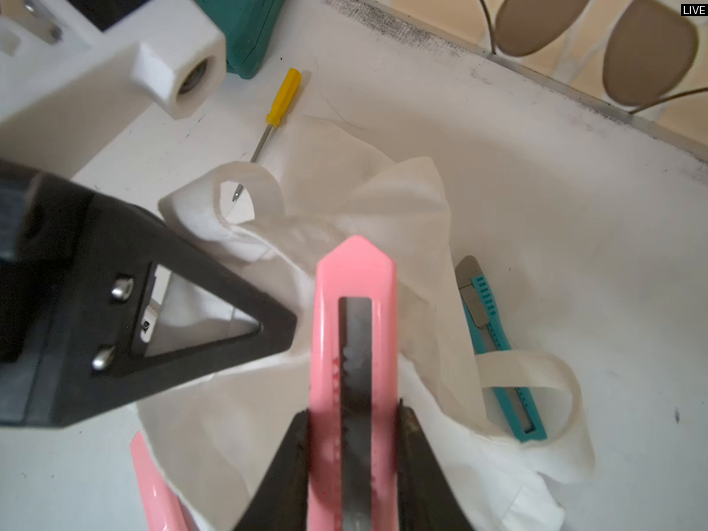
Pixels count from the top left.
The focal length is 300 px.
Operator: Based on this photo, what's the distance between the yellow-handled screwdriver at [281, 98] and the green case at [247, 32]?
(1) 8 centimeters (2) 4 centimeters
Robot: (1) 8 centimeters
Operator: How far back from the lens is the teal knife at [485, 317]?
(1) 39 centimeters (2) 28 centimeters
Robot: (2) 28 centimeters
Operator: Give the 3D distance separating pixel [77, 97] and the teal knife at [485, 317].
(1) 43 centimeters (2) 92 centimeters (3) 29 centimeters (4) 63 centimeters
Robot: (3) 29 centimeters
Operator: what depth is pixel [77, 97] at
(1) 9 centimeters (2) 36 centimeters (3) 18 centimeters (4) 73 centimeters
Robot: (1) 9 centimeters
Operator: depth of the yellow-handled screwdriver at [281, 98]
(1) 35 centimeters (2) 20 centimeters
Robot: (1) 35 centimeters
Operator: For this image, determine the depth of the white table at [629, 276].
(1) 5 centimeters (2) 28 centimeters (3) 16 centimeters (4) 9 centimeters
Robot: (2) 28 centimeters
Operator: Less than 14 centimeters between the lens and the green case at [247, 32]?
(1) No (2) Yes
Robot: (1) No
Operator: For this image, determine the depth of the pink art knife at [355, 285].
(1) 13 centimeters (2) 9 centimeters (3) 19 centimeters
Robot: (2) 9 centimeters
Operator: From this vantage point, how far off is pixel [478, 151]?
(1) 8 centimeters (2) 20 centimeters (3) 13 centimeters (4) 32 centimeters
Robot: (4) 32 centimeters
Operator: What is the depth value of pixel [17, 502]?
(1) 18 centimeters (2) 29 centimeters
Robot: (2) 29 centimeters
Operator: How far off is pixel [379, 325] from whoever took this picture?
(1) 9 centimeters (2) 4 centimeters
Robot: (1) 9 centimeters
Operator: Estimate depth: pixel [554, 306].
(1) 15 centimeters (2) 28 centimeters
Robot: (2) 28 centimeters
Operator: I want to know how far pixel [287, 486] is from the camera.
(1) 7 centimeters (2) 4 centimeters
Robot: (1) 7 centimeters
